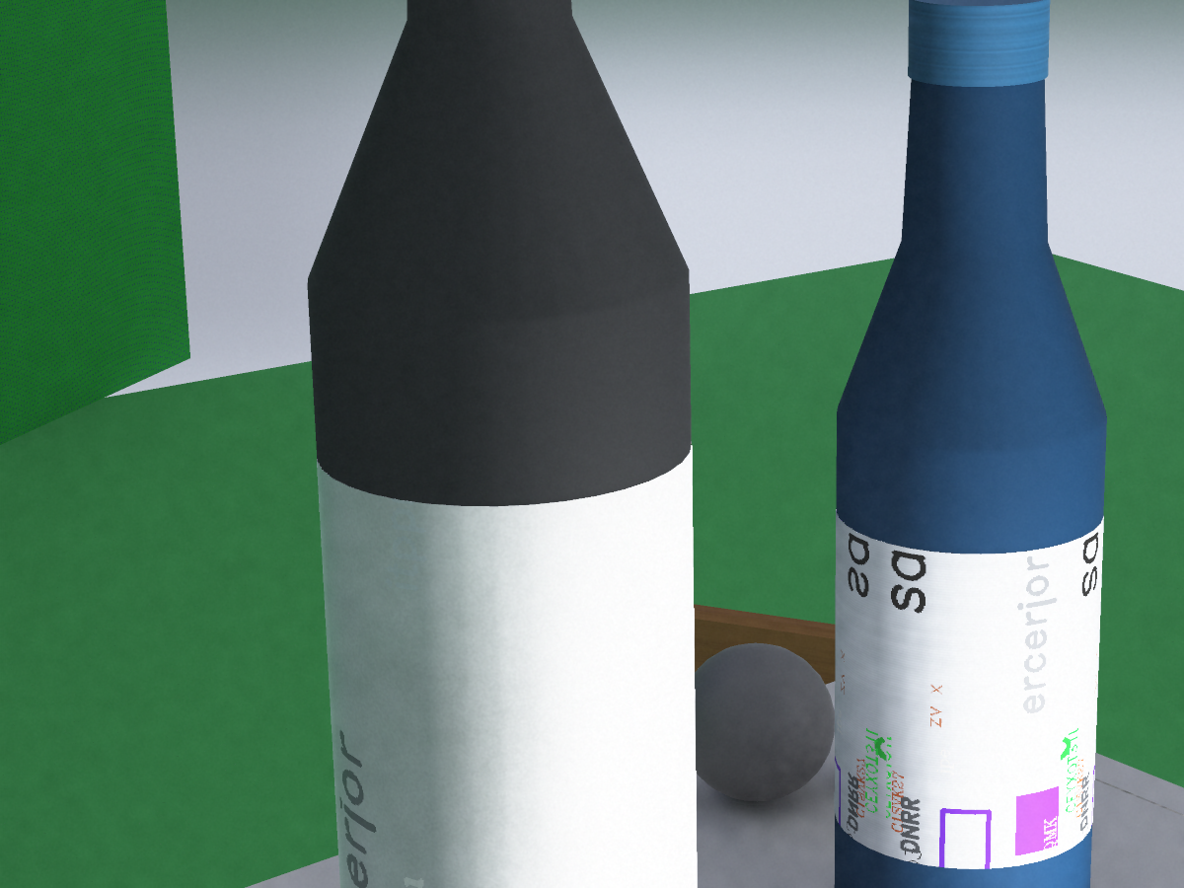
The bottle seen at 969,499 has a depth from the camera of 0.58 metres.
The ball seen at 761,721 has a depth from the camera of 0.71 metres.
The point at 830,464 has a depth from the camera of 5.23 metres.
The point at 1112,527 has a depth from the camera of 4.84 metres.
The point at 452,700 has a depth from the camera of 0.53 metres.
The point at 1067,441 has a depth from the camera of 0.58 metres.
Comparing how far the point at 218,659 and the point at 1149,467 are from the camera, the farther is the point at 1149,467.
